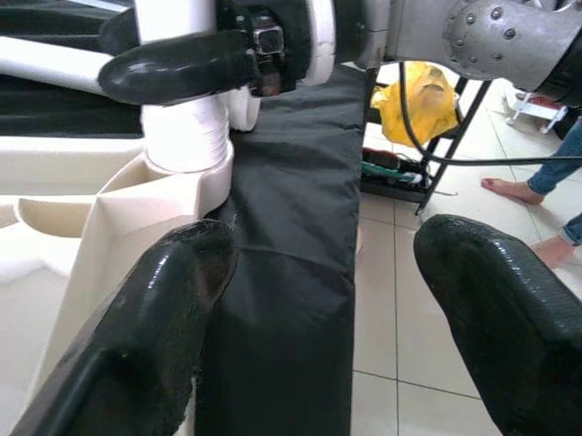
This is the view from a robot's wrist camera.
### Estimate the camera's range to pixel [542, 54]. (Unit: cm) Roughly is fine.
18 cm or so.

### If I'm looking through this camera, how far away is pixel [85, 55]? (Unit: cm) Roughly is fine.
The depth is 30 cm.

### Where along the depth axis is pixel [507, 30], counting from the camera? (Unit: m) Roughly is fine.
About 0.17 m.

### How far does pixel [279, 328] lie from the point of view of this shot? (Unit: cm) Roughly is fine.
It's about 22 cm away.

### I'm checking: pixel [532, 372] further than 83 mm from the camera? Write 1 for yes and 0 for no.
0

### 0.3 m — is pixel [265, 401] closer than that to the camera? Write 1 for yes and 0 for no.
1

